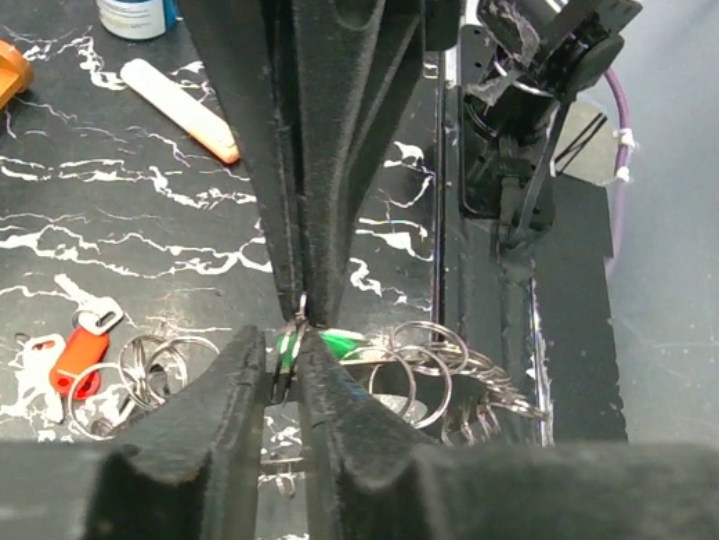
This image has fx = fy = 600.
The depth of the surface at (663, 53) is 584 mm.
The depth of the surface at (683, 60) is 585 mm.
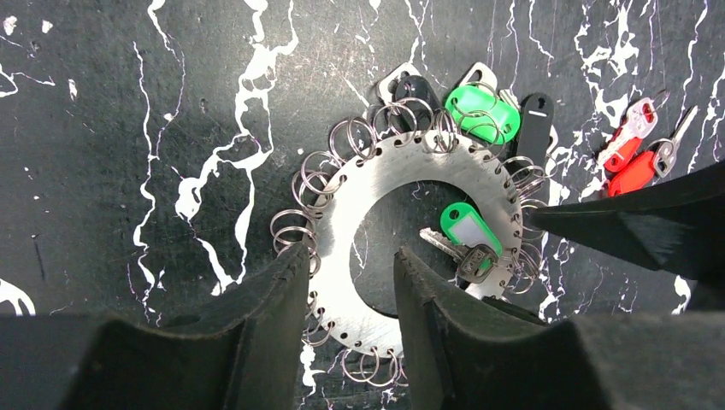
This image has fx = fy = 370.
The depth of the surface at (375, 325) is 219 mm.
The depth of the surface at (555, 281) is 257 mm.
